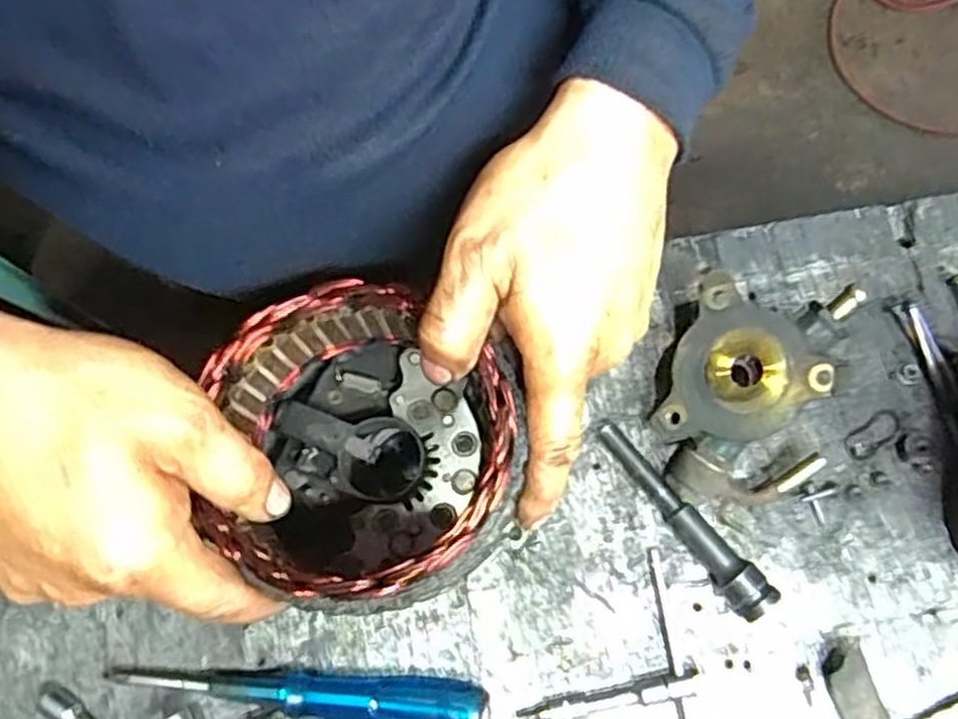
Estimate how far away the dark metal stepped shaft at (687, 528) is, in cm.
40.9
